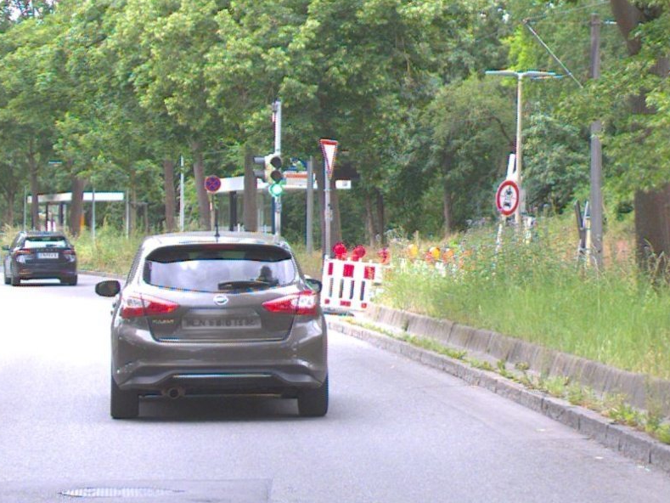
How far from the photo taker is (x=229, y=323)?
22449 mm

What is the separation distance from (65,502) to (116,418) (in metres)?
7.70

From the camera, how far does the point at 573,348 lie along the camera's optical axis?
2634 centimetres

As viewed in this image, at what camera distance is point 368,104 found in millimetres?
62595

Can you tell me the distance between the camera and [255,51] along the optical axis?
61.8 metres

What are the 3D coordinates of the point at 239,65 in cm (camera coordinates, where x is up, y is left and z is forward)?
(393, 202, 6200)

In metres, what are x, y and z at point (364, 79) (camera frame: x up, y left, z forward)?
(3.64, -0.63, 62.06)

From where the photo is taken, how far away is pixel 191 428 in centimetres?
2301

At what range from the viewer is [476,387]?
2820cm

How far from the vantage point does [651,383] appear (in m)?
22.6

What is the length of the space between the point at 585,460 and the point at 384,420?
4.48 m

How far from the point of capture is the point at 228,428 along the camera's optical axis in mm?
22843

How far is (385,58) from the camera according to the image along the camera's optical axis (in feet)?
205

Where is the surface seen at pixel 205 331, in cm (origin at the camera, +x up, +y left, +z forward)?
(-61, 99, 2240)

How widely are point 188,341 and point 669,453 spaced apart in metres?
4.92
